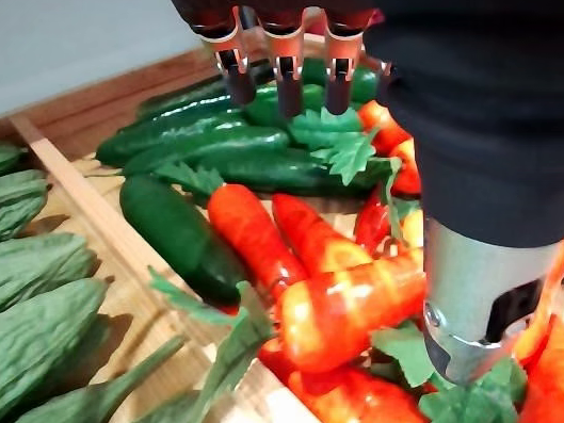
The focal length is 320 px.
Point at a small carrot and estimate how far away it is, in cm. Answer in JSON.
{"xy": [372, 226], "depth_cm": 25.8}
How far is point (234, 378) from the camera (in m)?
0.146
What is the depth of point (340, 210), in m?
0.302
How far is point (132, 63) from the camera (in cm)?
50.4
